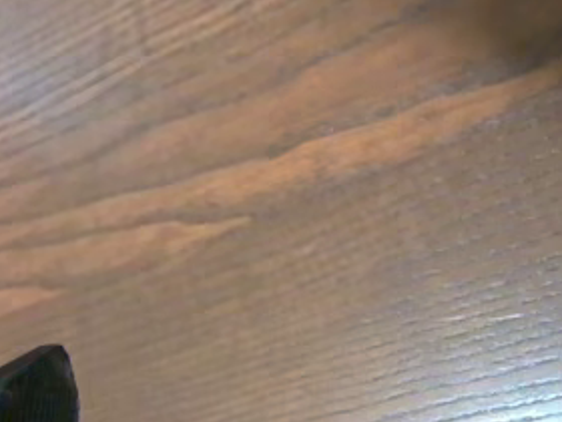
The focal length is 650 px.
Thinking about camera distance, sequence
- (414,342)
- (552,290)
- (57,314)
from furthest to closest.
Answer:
(57,314) > (414,342) > (552,290)

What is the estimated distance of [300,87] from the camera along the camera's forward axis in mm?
247

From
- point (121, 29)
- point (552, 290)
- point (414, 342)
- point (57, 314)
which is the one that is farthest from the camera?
point (57, 314)

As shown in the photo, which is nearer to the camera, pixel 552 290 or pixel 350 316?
pixel 552 290

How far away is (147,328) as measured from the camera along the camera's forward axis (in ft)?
0.942

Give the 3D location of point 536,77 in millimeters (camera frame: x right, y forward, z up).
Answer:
(83, 200, 43)

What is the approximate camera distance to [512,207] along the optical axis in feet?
0.673

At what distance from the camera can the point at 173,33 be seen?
0.914 ft

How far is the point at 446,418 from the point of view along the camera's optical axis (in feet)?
0.717

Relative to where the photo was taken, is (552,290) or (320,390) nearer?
(552,290)

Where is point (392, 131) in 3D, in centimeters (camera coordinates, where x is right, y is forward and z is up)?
(4.0, 22.7, 2.8)

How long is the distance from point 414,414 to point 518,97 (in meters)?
0.114

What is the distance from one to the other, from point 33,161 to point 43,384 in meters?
0.243

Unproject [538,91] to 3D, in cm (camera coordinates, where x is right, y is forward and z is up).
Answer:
(8.4, 19.9, 3.9)

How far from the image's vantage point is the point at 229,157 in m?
0.264

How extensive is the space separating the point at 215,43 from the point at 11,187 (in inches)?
5.12

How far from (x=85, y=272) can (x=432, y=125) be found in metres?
0.170

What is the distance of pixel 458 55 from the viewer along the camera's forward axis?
21.4 centimetres

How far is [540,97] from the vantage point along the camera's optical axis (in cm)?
19.9

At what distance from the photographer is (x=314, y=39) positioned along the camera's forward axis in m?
0.243

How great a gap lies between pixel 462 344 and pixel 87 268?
170 millimetres

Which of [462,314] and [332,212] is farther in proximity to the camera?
[332,212]

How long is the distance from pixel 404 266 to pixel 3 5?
0.240 metres
